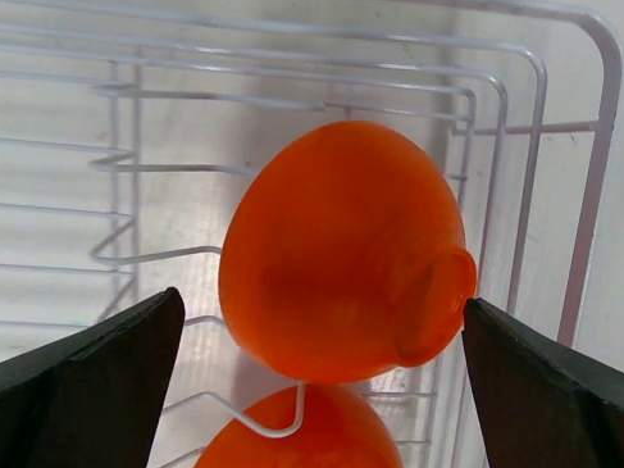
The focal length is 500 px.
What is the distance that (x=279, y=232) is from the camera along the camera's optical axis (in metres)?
0.16

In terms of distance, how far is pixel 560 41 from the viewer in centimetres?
26.1

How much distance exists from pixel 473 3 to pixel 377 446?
226 millimetres

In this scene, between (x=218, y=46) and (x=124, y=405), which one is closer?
(x=124, y=405)

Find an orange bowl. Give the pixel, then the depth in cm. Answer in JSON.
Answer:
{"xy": [344, 250], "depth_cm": 16.4}

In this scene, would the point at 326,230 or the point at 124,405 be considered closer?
the point at 124,405

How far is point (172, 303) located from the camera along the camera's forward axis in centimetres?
14.5

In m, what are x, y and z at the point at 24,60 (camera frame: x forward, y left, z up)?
(0.258, 0.143, 0.086)

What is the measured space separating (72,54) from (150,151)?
0.06 metres

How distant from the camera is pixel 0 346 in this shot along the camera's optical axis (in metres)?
0.28

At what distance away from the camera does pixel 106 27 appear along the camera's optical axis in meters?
0.26

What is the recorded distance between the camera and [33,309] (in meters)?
0.28

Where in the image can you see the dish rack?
[600, 128]

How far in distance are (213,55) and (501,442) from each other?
22.4 centimetres

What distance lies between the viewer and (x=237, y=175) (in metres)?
0.27

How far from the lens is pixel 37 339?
284 millimetres

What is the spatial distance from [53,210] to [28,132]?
0.135 feet

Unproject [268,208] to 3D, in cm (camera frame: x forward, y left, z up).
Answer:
(16.6, 1.4, 0.8)
